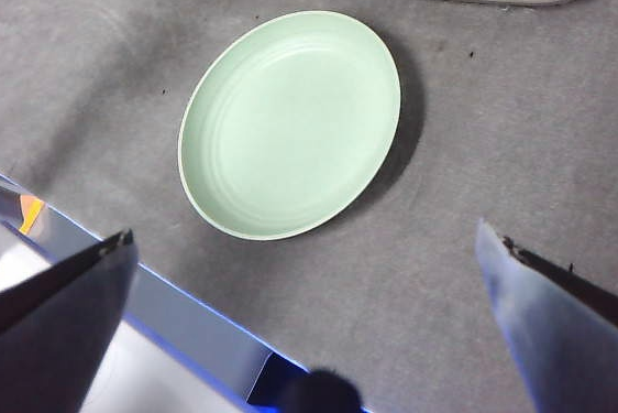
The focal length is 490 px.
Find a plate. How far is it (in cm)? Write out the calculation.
Position in the image: (293, 121)
Opposite edges: (203, 218), (374, 33)
Size in the image = √((374 − 203)² + (218 − 33)²) = 252 px
Actual size ≈ 19.6 cm
Distance from the camera = focal length × actual size / size in the image = 490 × 19.6 / 252 = 38.1 cm
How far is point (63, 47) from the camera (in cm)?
60.8
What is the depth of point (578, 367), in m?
0.094
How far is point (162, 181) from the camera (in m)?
0.456
